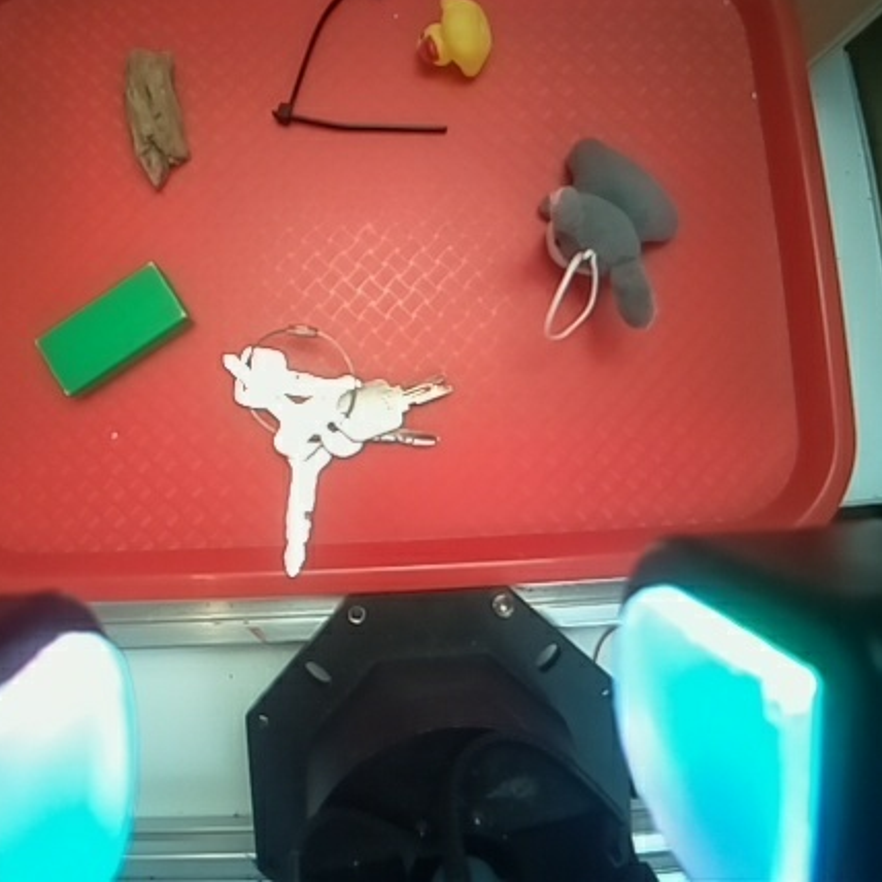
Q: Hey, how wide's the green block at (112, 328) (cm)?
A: 3.4
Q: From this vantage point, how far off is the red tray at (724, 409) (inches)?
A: 12.5
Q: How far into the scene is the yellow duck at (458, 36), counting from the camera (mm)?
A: 317
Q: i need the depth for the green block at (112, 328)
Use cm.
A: 31.3
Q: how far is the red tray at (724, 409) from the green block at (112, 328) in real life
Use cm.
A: 29.0
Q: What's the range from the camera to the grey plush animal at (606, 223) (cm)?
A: 30.3
